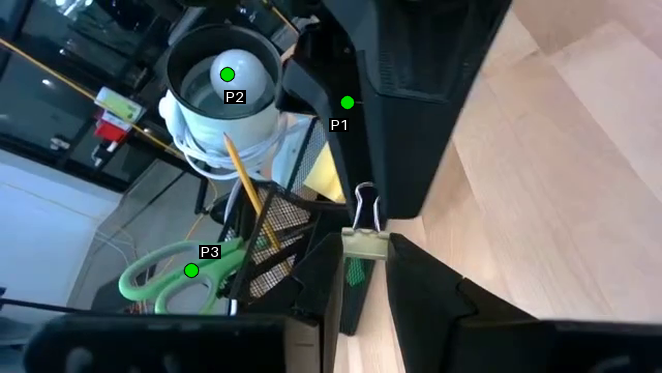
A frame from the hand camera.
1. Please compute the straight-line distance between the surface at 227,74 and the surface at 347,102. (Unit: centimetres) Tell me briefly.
~25.0 centimetres
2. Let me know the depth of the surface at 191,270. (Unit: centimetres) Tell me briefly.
27.4 centimetres, roughly.
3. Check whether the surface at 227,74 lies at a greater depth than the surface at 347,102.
Yes
